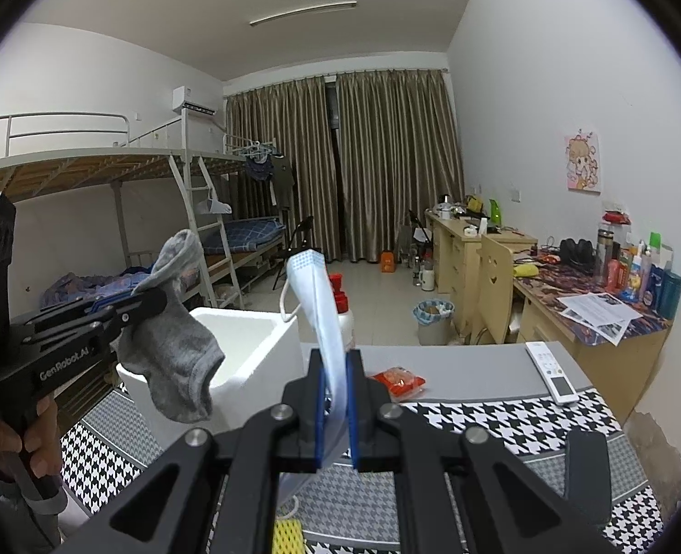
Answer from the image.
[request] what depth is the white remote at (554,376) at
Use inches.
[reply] ~14.0 inches
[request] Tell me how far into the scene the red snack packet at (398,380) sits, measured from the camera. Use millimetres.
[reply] ~408 millimetres
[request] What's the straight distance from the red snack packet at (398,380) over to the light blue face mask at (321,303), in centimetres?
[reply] ~33.7 centimetres
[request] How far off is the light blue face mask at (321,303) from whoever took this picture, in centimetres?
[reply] ~12.2 centimetres
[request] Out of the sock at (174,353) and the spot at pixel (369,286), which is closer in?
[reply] the sock at (174,353)
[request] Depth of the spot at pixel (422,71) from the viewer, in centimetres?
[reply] ~296.5 centimetres
